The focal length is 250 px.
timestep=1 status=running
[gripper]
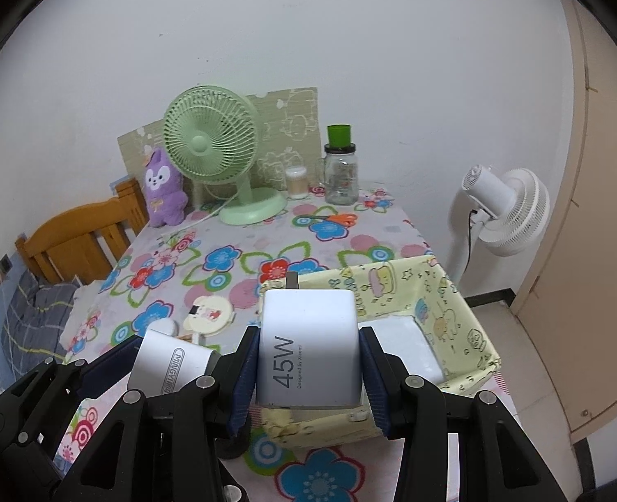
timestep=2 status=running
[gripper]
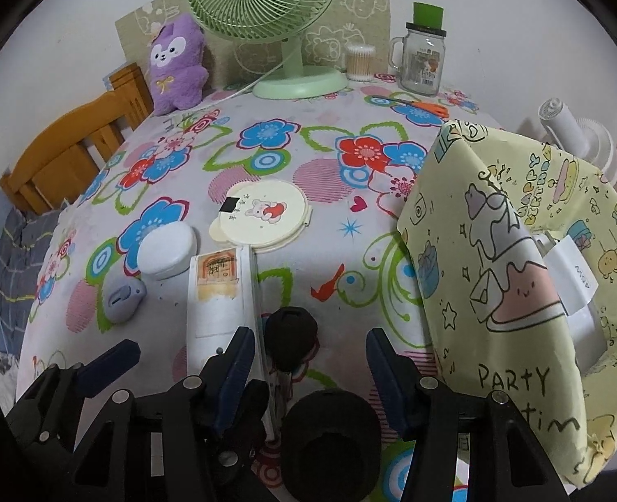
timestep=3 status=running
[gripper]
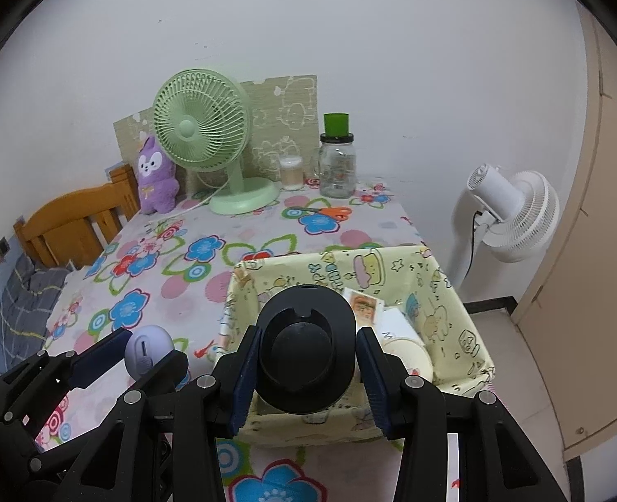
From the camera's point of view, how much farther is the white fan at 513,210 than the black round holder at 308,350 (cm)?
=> approximately 38.3 centimetres
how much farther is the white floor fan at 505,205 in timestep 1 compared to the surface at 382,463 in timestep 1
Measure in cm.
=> approximately 36.9 centimetres
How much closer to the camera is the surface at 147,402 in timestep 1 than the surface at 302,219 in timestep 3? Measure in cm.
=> 43.0 centimetres
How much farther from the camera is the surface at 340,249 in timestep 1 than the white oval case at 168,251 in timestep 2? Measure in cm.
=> 28.2 centimetres
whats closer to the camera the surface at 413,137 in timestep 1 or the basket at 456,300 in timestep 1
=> the basket at 456,300 in timestep 1
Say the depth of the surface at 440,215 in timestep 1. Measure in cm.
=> approximately 78.3 centimetres
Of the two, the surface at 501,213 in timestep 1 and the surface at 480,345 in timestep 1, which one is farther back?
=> the surface at 501,213 in timestep 1
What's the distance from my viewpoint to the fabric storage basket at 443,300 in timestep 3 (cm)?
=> approximately 19.7 centimetres
